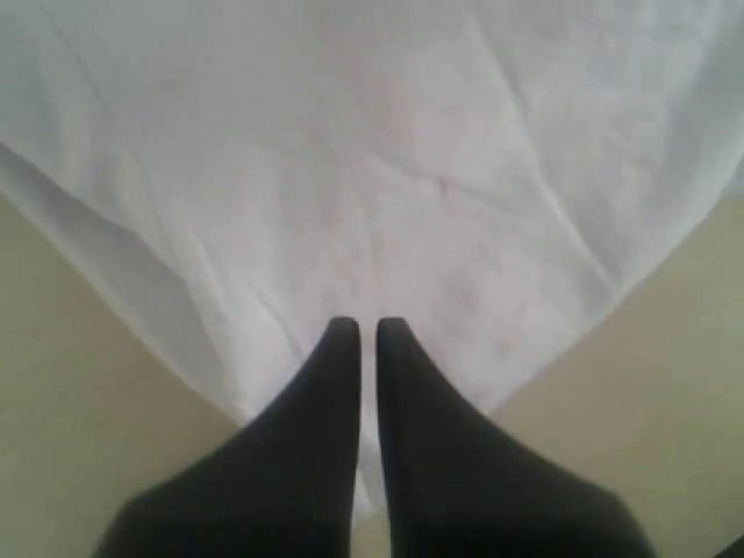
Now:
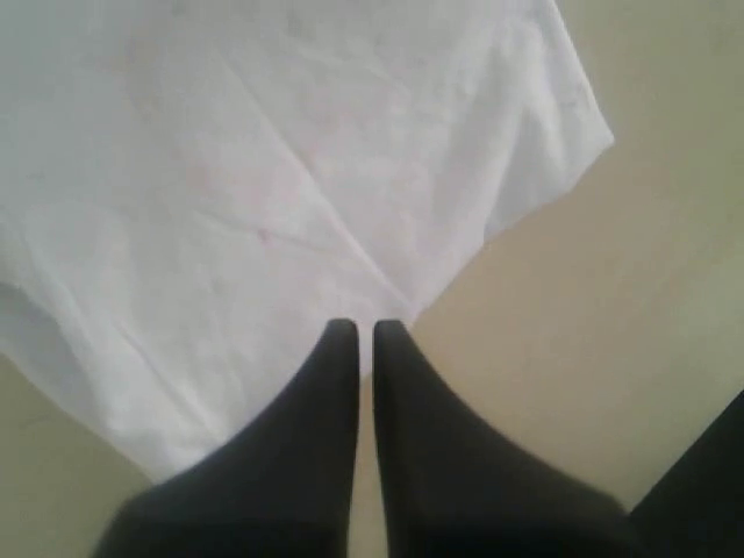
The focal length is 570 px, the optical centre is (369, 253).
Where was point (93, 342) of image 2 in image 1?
[230, 306]
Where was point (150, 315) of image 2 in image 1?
[297, 278]
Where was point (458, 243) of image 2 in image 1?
[686, 209]
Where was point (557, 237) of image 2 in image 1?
out of view
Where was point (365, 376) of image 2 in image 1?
[540, 366]
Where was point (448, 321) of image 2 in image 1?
[652, 307]
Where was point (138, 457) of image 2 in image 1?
hidden
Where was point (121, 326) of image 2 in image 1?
[263, 288]
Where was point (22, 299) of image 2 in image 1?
[148, 249]
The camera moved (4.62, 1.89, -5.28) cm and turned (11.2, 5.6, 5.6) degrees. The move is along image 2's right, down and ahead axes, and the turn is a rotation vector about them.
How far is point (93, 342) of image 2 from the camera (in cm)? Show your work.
In image 1: (230, 306)
Lens distortion: small
Without the rotation = (230, 306) rotated by (-11.2, -5.6, -5.6) degrees = (174, 443)
Disparity in y = 443 − 342 = 101 px
Pixels from centre = 443 − 253 = 190 px
Depth = (focal length × move down − pixels from centre × move ahead) / disparity = (570 × 1.89 − 190 × (-5.28)) / 101 = (1077.3 − (-1003.2)) / 101 = 2080.5 / 101 = 20.6 cm
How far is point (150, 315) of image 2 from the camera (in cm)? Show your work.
In image 1: (297, 278)
Lens distortion: small
Without the rotation = (297, 278) rotated by (-11.2, -5.6, -5.6) degrees = (245, 404)
Disparity in x = 245 − 150 = 95 px
Pixels from centre = 245 − 369 = -124 px
Depth = (focal length × move right − pixels from centre × move ahead) / disparity = (570 × 4.62 − (-124) × (-5.28)) / 95 = (2633.4 − 654.72) / 95 = 1978.68 / 95 = 20.8 cm
